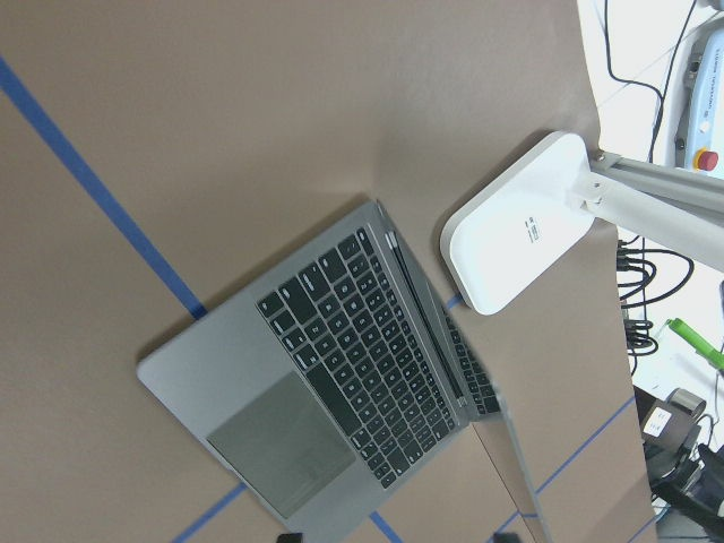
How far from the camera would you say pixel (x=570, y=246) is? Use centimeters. 53.4 centimeters
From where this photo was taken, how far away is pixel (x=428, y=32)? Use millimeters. 383 millimeters
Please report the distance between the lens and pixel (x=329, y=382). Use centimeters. 45.0 centimeters
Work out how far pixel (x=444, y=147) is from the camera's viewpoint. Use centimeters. 42.9 centimeters
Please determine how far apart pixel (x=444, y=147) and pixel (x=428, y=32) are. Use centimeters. 8.8 centimeters
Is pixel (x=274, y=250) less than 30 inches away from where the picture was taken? yes
